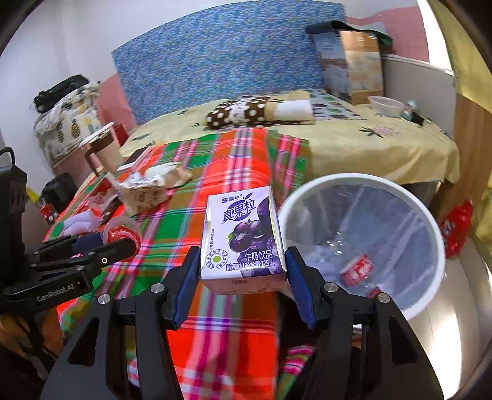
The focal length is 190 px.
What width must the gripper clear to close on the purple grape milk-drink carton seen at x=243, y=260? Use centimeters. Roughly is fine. Looks like 5 centimeters.
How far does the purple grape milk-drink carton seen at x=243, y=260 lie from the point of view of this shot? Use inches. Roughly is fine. It's about 4 inches away.
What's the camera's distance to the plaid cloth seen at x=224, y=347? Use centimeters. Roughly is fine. The depth is 13 centimeters.
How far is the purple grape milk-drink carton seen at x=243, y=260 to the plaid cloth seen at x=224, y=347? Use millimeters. Close to 93 millimeters.
